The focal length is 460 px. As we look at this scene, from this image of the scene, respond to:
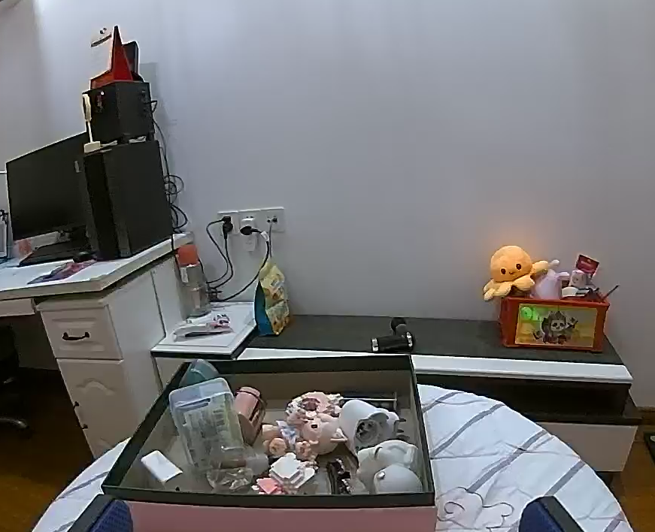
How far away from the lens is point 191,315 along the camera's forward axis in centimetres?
160.5

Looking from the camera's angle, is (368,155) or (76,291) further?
(368,155)

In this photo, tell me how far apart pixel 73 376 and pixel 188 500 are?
1.241 metres

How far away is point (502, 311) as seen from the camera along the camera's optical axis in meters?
1.339

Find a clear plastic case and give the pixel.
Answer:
[202, 420]

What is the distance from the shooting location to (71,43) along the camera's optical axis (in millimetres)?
1590

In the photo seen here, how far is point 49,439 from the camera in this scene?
1.627 m

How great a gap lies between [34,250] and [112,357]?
989mm

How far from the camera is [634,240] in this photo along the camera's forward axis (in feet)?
4.322

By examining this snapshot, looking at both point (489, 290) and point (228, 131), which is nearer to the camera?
point (489, 290)

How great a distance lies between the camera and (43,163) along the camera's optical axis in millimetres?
1572

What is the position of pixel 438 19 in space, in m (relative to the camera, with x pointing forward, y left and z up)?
(1.302, -0.343, 0.802)

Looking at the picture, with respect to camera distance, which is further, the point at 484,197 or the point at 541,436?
the point at 484,197

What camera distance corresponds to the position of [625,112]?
1224mm

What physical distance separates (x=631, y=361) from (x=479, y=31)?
4.067 feet

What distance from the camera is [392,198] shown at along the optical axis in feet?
4.903

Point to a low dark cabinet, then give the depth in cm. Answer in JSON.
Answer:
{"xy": [483, 343], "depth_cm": 133.2}

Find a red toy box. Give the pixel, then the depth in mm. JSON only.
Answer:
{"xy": [554, 321], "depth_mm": 1248}

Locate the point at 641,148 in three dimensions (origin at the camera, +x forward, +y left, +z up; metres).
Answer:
(1.237, -1.008, 0.447)

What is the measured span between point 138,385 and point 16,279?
0.628 m
